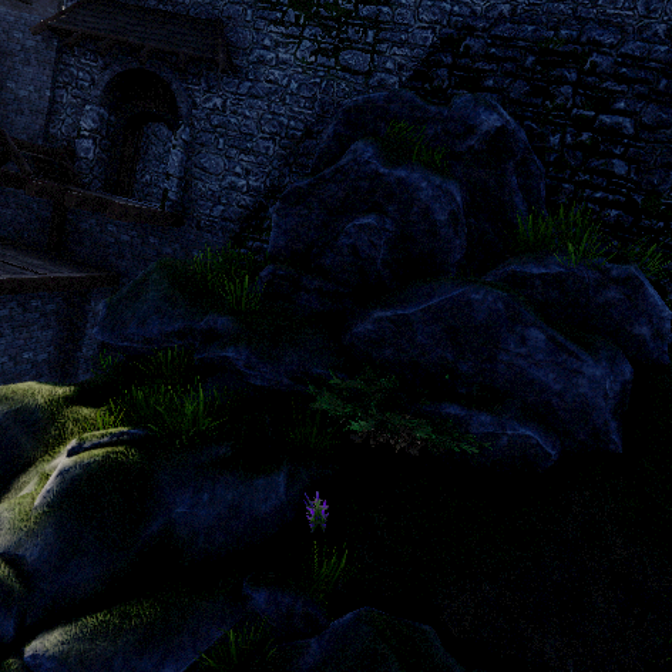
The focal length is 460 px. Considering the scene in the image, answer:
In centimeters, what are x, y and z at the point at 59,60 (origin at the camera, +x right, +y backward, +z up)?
(-863, -1352, 860)

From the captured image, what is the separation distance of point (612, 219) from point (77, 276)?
13566 mm

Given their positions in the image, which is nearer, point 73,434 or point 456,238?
point 73,434

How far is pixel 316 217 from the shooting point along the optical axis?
9.25 metres

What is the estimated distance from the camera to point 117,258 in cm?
1398

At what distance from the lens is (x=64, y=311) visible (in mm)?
13235

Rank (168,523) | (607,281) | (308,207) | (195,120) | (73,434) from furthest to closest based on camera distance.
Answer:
(195,120)
(308,207)
(607,281)
(73,434)
(168,523)

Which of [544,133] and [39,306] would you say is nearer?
[544,133]

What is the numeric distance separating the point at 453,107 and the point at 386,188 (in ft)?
8.80

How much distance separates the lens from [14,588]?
5294 mm

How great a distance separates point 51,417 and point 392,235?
21.0ft

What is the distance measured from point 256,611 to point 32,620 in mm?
2509

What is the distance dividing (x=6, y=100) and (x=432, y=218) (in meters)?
14.6

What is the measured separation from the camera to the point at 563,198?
10.5 metres

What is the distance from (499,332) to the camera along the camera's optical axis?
708 cm

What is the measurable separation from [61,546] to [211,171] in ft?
34.5

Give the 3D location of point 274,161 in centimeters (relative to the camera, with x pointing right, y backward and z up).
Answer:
(-177, -1264, 498)

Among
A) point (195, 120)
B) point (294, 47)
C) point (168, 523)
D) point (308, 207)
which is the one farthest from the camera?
point (195, 120)

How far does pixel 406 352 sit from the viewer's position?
7.47m

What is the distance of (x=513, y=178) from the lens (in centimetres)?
962

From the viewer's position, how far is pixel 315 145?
11.9m

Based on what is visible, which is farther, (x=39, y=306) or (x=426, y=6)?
(x=39, y=306)

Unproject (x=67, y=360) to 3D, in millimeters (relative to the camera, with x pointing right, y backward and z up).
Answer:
(-8323, -13961, -738)
